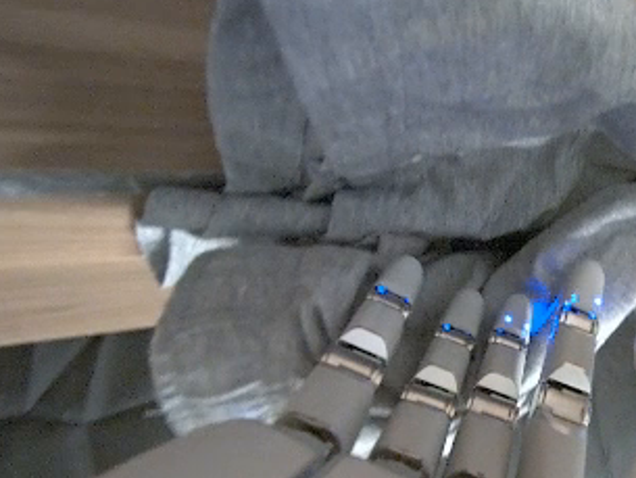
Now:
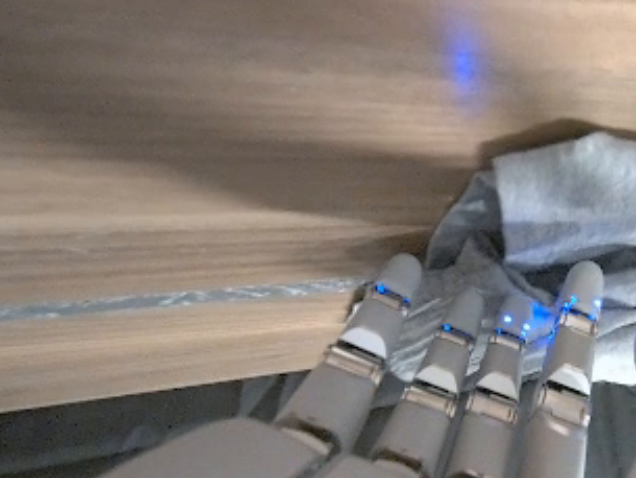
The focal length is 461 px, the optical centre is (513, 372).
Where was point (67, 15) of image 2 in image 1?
out of view
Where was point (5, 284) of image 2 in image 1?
out of view
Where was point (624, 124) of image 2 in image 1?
out of view
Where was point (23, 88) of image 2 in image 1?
out of view
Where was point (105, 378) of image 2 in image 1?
out of view
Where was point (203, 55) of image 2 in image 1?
out of view
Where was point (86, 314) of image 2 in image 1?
out of view
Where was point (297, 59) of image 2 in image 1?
out of view
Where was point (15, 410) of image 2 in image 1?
out of view
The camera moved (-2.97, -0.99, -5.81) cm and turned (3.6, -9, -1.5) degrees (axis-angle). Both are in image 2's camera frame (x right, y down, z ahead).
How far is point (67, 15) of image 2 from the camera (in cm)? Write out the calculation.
Match in image 1: out of view, so can't triangulate
Depth: about 8.4 cm
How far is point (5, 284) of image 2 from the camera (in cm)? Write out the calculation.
Match in image 1: out of view, so can't triangulate
Depth: about 17.7 cm
